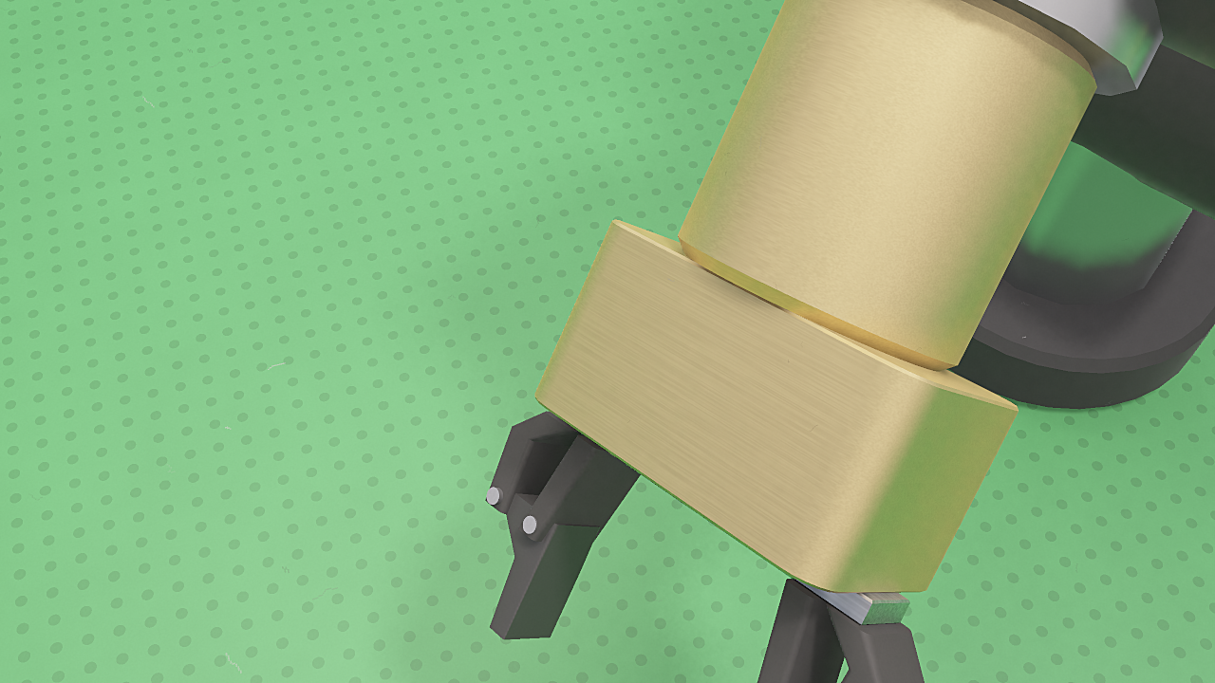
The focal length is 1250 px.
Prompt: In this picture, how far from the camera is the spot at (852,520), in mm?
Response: Around 246 millimeters

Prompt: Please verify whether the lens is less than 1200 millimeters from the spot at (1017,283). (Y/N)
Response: Y

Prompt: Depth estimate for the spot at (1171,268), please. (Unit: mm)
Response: Around 518 millimeters

